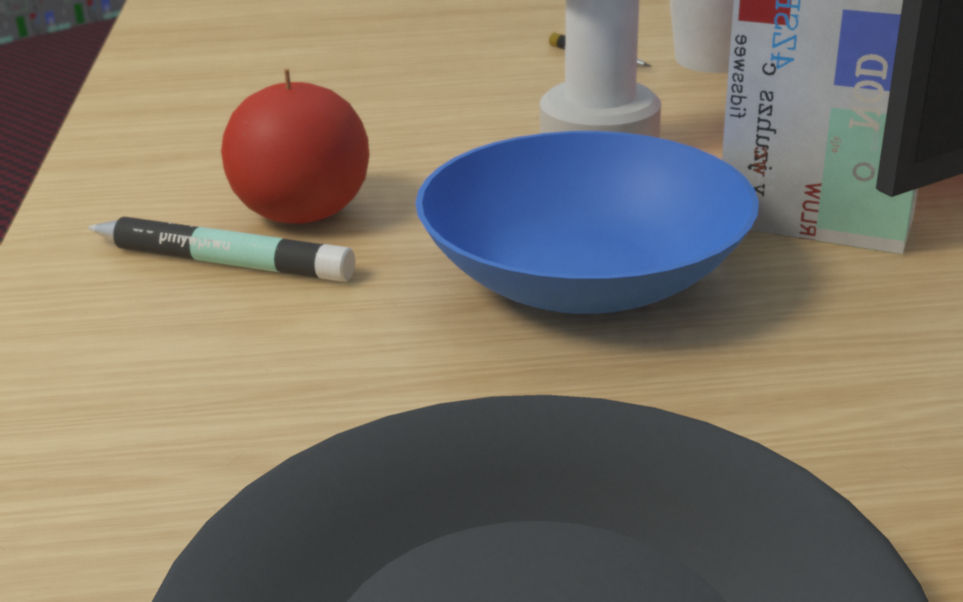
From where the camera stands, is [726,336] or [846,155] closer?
[726,336]

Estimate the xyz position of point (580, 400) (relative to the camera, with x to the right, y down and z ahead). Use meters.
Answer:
(0.037, 0.037, 0.460)

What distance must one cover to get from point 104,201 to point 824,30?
39.1cm

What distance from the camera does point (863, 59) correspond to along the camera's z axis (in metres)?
0.562

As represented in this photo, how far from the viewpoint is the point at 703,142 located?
2.385 feet

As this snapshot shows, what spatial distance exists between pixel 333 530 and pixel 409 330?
149mm

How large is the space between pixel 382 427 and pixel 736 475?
5.05 inches

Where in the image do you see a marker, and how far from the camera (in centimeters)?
(230, 247), 60.0 centimeters

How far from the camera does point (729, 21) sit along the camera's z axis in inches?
31.69

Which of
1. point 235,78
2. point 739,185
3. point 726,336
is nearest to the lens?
point 726,336

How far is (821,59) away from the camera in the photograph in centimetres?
57.0

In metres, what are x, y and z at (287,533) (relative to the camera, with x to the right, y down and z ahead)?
(-0.065, 0.078, 0.413)

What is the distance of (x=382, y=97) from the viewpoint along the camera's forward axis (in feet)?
2.649

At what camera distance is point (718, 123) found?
29.62 inches

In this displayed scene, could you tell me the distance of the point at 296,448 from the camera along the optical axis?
479mm

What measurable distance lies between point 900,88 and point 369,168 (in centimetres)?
35.4

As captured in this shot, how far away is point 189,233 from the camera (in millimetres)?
608

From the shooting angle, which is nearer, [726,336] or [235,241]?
[726,336]
